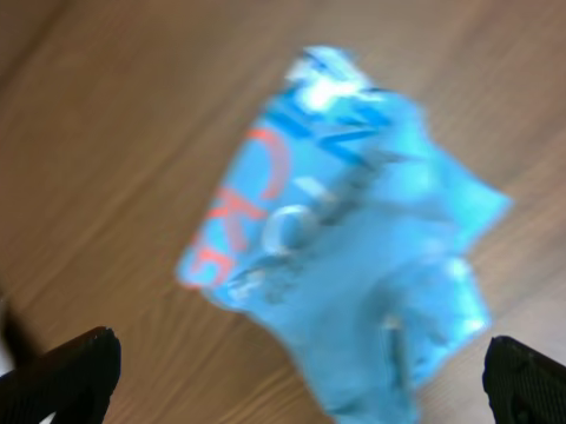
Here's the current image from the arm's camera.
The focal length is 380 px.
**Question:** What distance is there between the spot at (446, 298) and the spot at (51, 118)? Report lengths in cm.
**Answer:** I'd say 39.0 centimeters.

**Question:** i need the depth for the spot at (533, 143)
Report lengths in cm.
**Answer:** Roughly 28.5 centimeters from the viewpoint.

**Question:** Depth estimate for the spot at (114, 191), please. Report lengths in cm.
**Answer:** Estimated at 36.3 centimeters.

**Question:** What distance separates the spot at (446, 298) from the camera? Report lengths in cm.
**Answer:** The depth is 30.5 centimeters.

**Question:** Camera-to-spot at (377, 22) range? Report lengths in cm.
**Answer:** I'd say 30.2 centimeters.

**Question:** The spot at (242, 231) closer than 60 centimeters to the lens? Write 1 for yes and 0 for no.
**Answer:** 1

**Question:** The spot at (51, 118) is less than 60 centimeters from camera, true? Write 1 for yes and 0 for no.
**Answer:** 1

